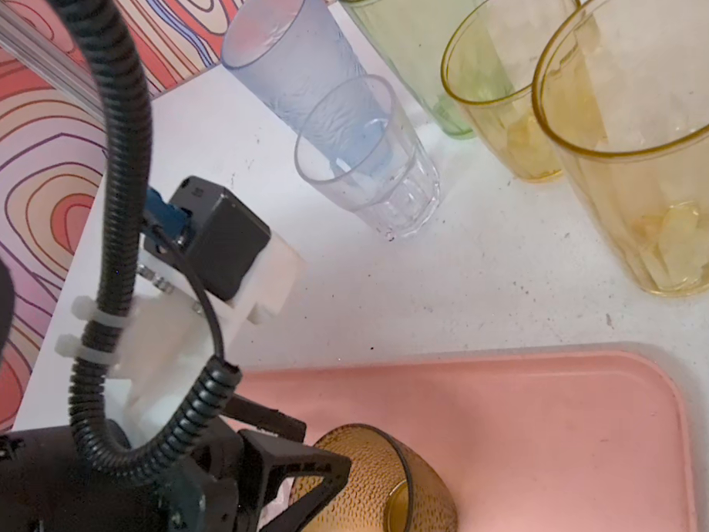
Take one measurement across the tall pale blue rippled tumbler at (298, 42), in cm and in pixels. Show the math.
Physical span ≈ 7.4 cm
Endpoints: (247, 88), (330, 14)
Span in the image = sqrt((330 - 247)^2 + (88 - 14)^2) = 111 px
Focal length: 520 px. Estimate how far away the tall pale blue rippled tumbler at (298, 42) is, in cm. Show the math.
Distance from the camera = focal length * physical span / span in the image = 520 * 7.4 / 111 = 34.7 cm
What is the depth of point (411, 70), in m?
0.347
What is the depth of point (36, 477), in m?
0.162
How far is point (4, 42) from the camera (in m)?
0.721
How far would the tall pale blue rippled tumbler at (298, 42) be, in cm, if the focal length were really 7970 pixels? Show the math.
Distance from the camera = focal length * physical span / span in the image = 7970 * 7.4 / 111 = 531.3 cm
